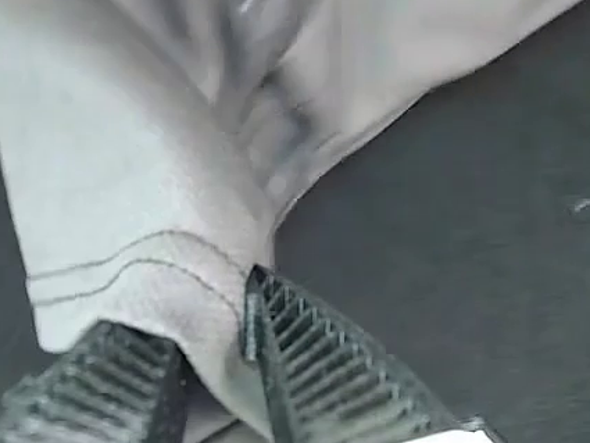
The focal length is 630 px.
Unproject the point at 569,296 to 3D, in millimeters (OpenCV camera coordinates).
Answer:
(108, 29, 255)

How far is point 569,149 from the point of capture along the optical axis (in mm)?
235

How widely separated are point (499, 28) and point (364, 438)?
6.30 inches

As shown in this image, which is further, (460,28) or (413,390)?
(460,28)

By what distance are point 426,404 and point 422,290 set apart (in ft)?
0.558

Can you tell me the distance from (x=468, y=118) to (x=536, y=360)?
4.16 inches

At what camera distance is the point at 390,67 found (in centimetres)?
20.3

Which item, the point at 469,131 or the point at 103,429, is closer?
the point at 103,429

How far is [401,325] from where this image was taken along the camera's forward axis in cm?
26.5

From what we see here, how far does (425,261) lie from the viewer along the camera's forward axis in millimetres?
255

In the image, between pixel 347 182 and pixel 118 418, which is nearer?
pixel 118 418

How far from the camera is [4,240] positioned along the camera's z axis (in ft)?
0.849

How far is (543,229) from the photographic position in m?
0.246

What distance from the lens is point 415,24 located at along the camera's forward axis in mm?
200

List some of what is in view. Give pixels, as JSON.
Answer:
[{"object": "grey shirt", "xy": [174, 74]}]

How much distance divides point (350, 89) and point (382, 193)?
5.8 cm

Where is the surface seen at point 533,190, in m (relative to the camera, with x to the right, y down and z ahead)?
(0.090, -0.012, 0.241)

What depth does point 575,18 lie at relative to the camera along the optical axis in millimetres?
220
